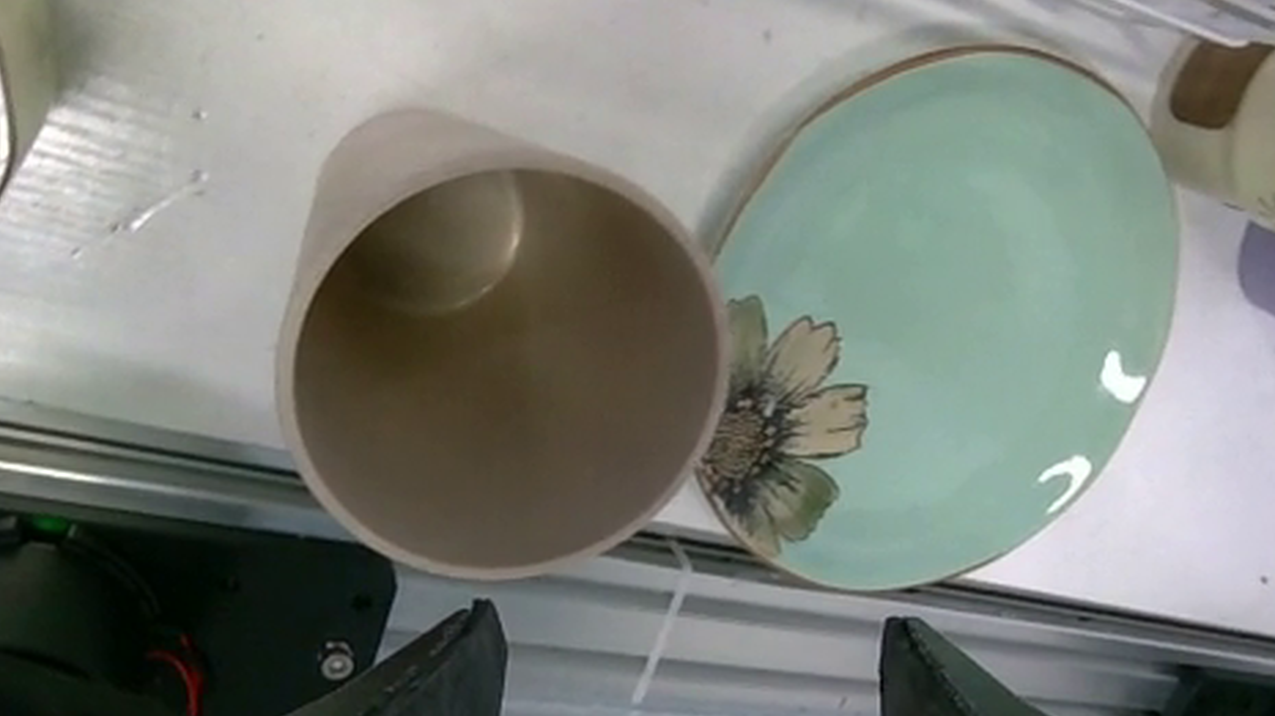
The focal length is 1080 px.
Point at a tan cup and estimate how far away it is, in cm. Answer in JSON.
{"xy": [505, 358], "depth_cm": 29.4}
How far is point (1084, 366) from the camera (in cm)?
41.4
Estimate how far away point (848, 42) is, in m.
0.332
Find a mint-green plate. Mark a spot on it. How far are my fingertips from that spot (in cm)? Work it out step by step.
Where the fingertips would meet: pixel (688, 631), depth ≈ 14.9 cm
Mint-green plate: pixel (950, 256), depth ≈ 37.3 cm
Ahead = object depth - fingertip depth = 37.3 - 14.9 = 22.4 cm
Right of the fingertips ≈ 8.2 cm
Down from the fingertips ≈ -10.4 cm
Straight-line distance = sqrt(ahead^2 + right^2 + down^2) = sqrt(22.4^2 + 8.2^2 + (-10.4)^2) = 26.0 cm
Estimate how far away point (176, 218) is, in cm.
28.4
